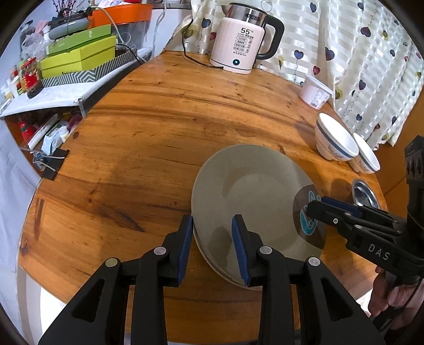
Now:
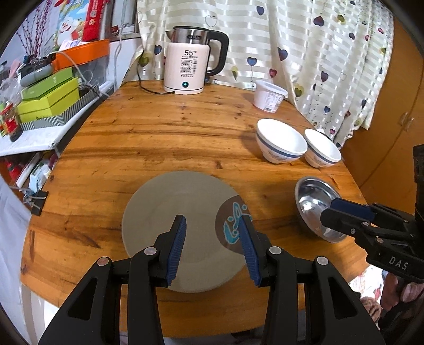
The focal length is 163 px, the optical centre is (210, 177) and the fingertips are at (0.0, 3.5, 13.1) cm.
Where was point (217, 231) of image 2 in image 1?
[295, 219]
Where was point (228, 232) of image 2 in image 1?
[304, 222]
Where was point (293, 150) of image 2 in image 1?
[350, 150]
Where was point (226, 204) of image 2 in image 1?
[303, 192]
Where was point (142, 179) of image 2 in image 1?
[204, 149]
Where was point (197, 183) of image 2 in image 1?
[275, 164]
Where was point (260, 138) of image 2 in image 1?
[323, 131]
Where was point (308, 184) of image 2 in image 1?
[358, 187]
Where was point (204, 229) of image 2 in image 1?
[282, 217]
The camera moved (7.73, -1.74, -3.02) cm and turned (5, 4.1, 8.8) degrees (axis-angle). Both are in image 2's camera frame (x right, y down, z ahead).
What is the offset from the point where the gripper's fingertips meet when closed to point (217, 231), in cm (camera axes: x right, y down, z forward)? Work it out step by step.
Same point in image 1: (295, 219)
Lens distortion: too large to triangulate
Estimated depth ≈ 18.3 cm
Right of the camera = (x - centre x) · depth / focal length = (217 - 210) · 18.3 / 163 = 0.8 cm
Down from the camera = (y - centre y) · depth / focal length = (231 - 177) · 18.3 / 163 = 6.1 cm
Offset = (right, down, depth) - fingertips = (0.8, 6.1, 18.3) - (0.0, 3.5, 13.1) = (0.8, 2.6, 5.2) cm
Between the fingers? no
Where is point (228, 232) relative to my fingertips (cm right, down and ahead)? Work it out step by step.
Same point in image 1: (304, 222)
Lens distortion: too large to triangulate
Estimated depth ≈ 18.2 cm
Right of the camera ≈ 2.1 cm
Down from the camera ≈ 6.3 cm
Offset = (right, down, depth) - fingertips = (2.1, 6.3, 18.2) - (0.0, 3.5, 13.1) = (2.1, 2.8, 5.1) cm
Between the fingers? no
